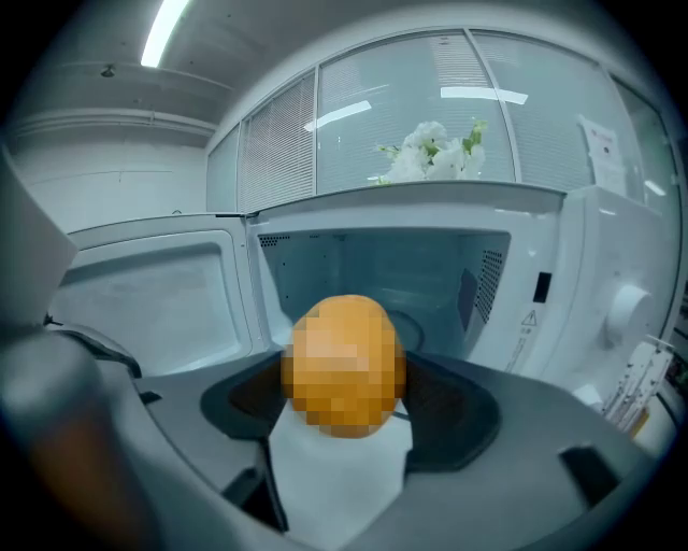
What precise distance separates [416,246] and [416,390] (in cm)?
34.2

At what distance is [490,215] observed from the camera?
0.083 metres

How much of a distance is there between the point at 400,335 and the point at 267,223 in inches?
10.80

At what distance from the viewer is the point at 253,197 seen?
4.251 ft

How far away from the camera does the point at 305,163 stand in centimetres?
94.5

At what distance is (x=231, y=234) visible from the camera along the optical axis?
0.190m

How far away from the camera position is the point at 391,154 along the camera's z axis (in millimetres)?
208

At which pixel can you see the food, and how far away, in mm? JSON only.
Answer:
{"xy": [344, 365], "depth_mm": 64}

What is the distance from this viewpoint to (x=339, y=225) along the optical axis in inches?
5.71

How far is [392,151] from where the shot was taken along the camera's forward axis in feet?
0.669

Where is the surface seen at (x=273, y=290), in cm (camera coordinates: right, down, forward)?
(-11.5, 2.7, 25.2)

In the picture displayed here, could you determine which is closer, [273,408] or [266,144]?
[273,408]

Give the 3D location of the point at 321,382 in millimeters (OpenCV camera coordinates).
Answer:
(-10, 48, 64)

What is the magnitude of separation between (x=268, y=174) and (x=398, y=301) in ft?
4.562

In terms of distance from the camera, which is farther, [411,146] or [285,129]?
[285,129]

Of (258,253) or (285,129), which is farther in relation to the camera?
(285,129)

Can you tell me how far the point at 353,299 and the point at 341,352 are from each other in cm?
3.7

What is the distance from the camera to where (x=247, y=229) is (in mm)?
207
